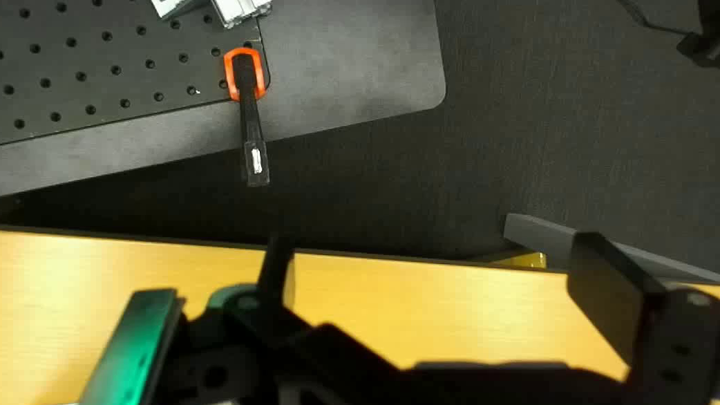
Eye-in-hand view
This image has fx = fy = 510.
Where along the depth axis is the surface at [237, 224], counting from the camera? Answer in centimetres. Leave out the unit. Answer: 141.1
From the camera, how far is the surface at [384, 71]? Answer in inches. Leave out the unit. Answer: 21.3
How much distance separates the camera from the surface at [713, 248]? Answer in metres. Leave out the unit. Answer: 1.799
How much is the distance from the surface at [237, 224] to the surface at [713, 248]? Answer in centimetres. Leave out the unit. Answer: 162.0
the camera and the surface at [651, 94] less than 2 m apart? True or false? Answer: True.
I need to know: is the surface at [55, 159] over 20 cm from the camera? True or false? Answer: True.
